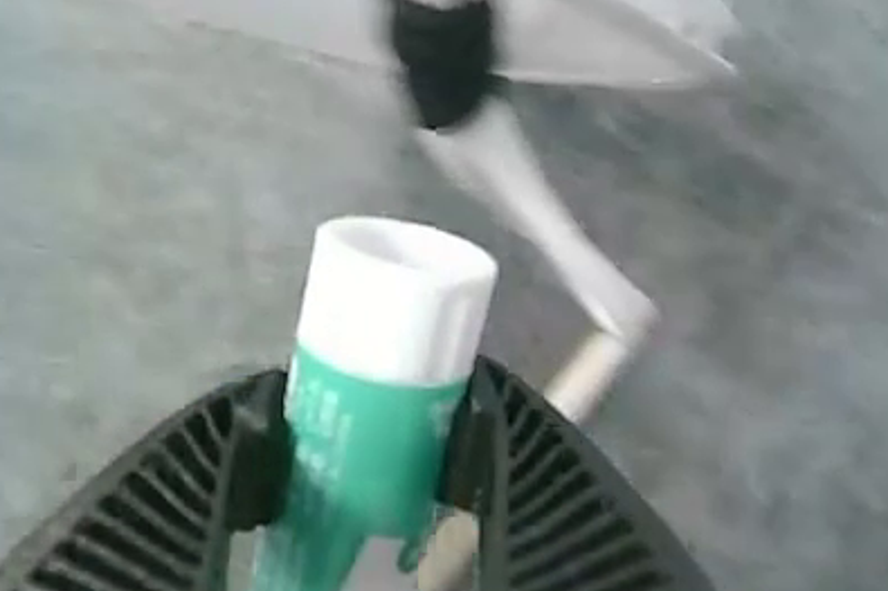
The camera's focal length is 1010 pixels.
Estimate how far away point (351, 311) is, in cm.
11.5
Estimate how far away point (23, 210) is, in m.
0.355
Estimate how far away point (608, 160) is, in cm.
32.5
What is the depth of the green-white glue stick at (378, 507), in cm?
12.2
